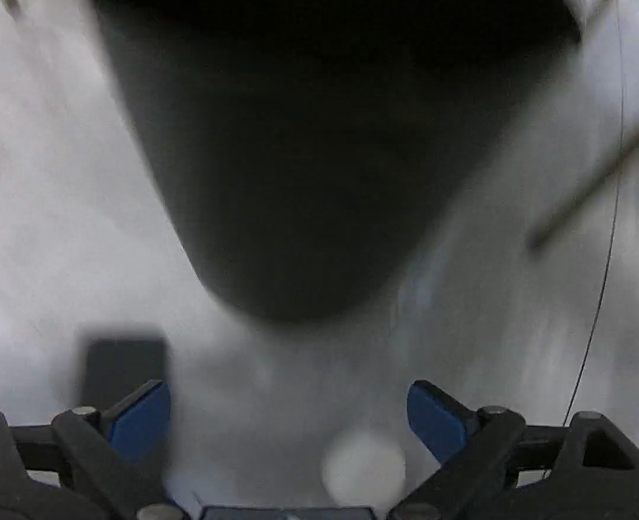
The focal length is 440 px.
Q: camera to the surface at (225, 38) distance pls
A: Roughly 26.2 centimetres.
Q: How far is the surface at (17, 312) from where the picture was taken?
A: Approximately 32.9 centimetres.
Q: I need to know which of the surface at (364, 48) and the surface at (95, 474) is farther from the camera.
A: I think the surface at (364, 48).
